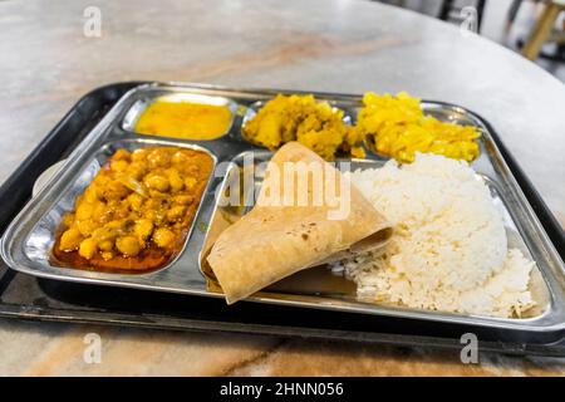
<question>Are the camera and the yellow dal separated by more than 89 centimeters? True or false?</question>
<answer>false</answer>
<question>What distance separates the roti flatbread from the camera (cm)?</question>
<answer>About 39.7 centimeters from the camera.</answer>
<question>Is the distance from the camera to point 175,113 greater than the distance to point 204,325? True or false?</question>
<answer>true</answer>
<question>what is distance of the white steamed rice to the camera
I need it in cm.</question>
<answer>It's about 41.5 centimeters away.</answer>
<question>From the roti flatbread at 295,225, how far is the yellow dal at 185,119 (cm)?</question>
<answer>My estimate is 21.9 centimeters.</answer>
